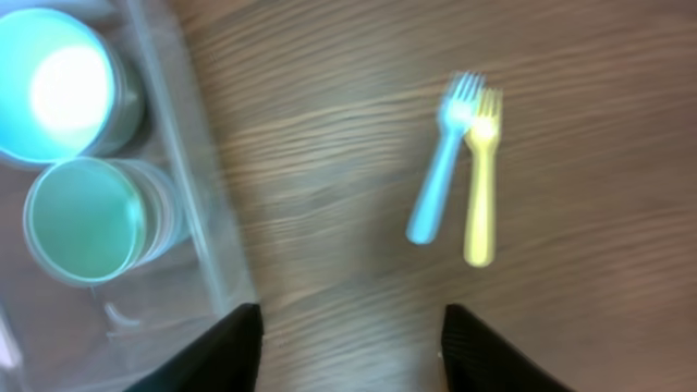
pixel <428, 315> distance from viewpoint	33.9 cm
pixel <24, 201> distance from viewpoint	35.3 cm
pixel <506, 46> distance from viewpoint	32.3 cm
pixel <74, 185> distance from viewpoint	22.5 cm
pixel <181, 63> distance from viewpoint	33.6 cm
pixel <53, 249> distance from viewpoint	22.3 cm
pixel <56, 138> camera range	31.2 cm
